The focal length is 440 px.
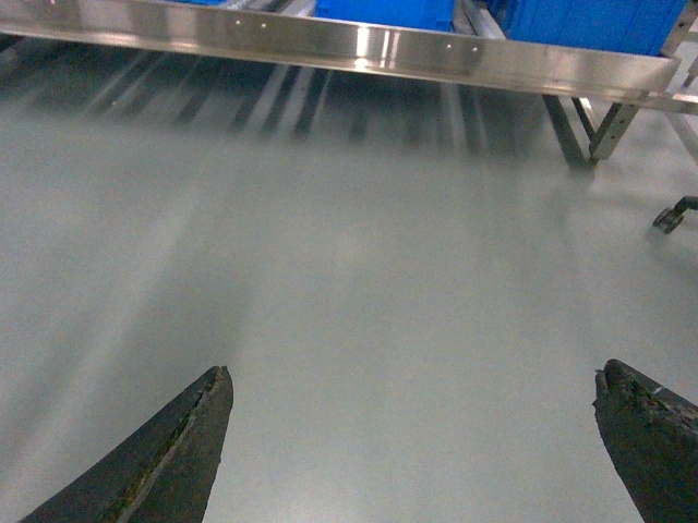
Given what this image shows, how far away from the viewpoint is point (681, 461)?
7.3 cm

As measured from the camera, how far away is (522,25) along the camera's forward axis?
4.812ft

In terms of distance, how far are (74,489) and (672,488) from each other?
97mm

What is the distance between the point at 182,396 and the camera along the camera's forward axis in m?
0.084

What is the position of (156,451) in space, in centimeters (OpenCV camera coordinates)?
(-3.3, 3.0, 7.0)

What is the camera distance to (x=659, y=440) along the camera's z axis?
3.04 inches

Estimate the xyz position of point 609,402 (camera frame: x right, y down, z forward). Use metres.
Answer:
(0.053, 0.028, 0.091)

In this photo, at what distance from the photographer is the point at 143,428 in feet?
0.248

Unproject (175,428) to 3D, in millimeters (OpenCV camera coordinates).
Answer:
(-32, 28, 75)

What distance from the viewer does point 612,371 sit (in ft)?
0.303

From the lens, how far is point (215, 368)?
94mm

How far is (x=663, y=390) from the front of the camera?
8.5 cm

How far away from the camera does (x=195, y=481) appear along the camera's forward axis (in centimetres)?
8.1

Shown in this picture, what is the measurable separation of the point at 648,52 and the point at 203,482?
1911 mm
